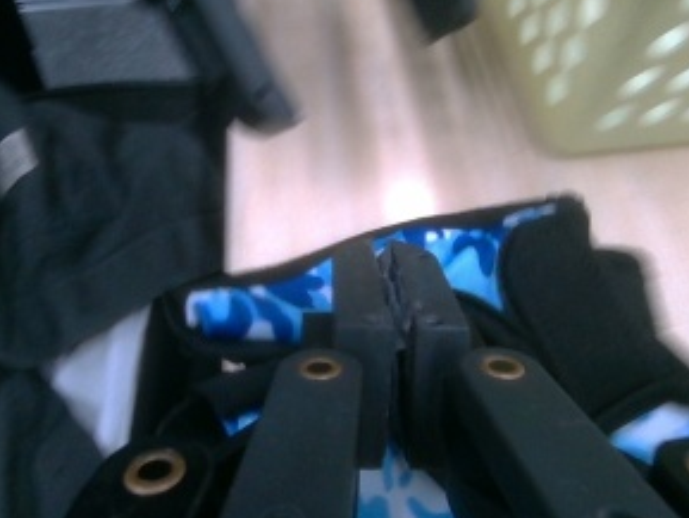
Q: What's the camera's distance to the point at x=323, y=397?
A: The point at x=323, y=397 has a depth from the camera of 6.3 centimeters.
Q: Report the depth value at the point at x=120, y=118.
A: The distance between the camera and the point at x=120, y=118 comes out to 39.3 centimeters.
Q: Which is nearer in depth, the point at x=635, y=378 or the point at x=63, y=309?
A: Between the point at x=63, y=309 and the point at x=635, y=378, the nearer to the camera turns out to be the point at x=635, y=378.
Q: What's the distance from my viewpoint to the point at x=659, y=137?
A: Relative to the camera, the point at x=659, y=137 sits at a depth of 18.1 centimeters.
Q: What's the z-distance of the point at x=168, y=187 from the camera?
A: The distance between the lens and the point at x=168, y=187 is 29.6 centimeters.
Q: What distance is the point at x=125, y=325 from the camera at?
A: The distance between the camera and the point at x=125, y=325 comes out to 24.7 centimeters.
